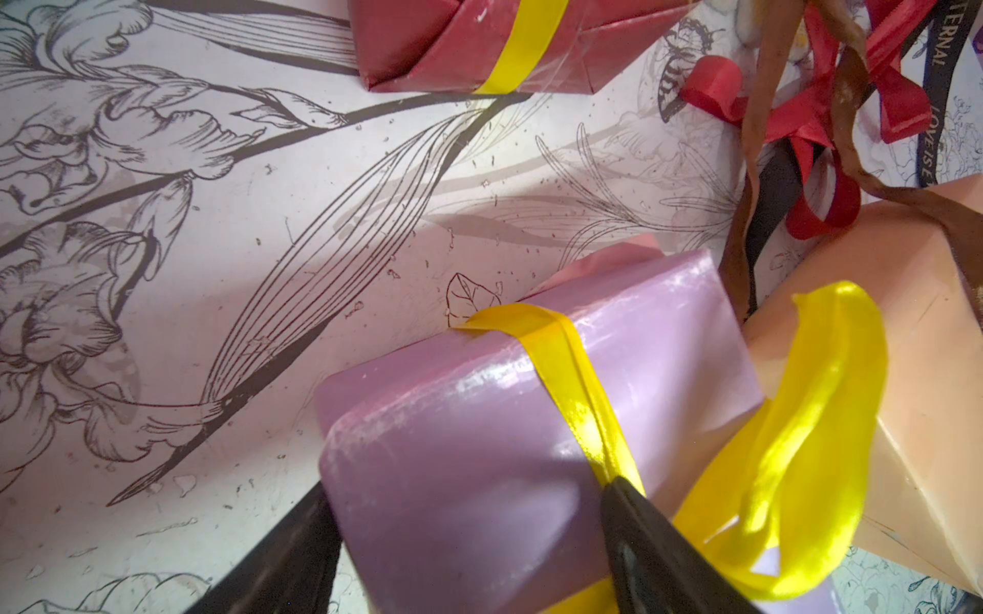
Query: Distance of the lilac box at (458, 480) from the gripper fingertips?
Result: roughly 0.019 meters
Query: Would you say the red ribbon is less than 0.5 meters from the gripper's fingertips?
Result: yes
